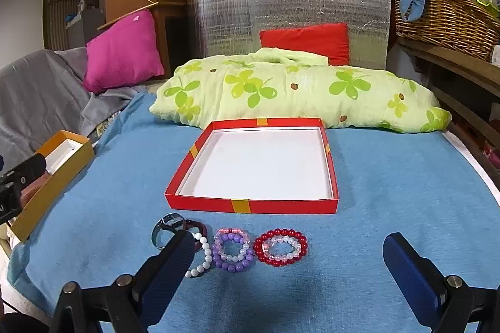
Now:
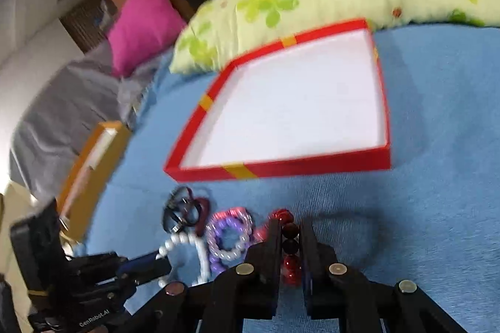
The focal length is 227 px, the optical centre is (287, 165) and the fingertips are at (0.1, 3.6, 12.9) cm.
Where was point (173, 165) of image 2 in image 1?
[171, 192]
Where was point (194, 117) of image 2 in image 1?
[185, 160]
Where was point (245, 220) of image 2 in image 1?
[246, 235]
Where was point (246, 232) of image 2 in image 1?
[248, 242]
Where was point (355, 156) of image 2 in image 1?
[316, 203]
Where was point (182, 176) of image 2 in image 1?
[182, 201]
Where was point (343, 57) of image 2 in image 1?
[301, 142]
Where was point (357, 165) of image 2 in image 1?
[316, 209]
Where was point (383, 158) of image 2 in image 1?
[333, 206]
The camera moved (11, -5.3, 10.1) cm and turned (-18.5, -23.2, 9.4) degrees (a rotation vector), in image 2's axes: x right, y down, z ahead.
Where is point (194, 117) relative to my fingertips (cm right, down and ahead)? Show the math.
Same point in image 1: (185, 160)
Lens distortion: small
Corrected for the turn = (185, 160) rotated by (18.5, 23.2, -9.4) degrees = (276, 96)
Shift in x = 276 - 194 = 82 px
Pixels from centre = 276 - 287 = -11 px
Depth = (focal length × move right - pixels from centre × move ahead) / shift = (227 × 11 - (-11) × 10.1) / 82 = (2497 - (-111.1)) / 82 = 2608.1 / 82 = 31.8 cm
Right of the camera ≈ -14.1 cm
Down from the camera ≈ -7.3 cm
Offset = (right, down, depth) - fingertips = (-14.1, -7.3, 31.8) - (0.1, 3.6, 12.9) = (-14.2, -10.9, 18.9) cm
Would the fingertips close on that exact spot? no
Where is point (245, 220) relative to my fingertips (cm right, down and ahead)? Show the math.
Same point in image 1: (246, 235)
Lens distortion: small
Corrected for the turn = (246, 235) rotated by (18.5, 23.2, -9.4) degrees = (345, 157)
Shift in x = 345 - 245 = 100 px
Pixels from centre = 345 - 287 = 58 px
Depth = (focal length × move right - pixels from centre × move ahead) / shift = (227 × 11 - 58 × 10.1) / 100 = (2497 - 585.8) / 100 = 1911.2 / 100 = 19.1 cm
Right of the camera ≈ -3.6 cm
Down from the camera ≈ 4.8 cm
Offset = (right, down, depth) - fingertips = (-3.6, 4.8, 19.1) - (0.1, 3.6, 12.9) = (-3.7, 1.2, 6.2) cm
Would the fingertips close on that exact spot? no
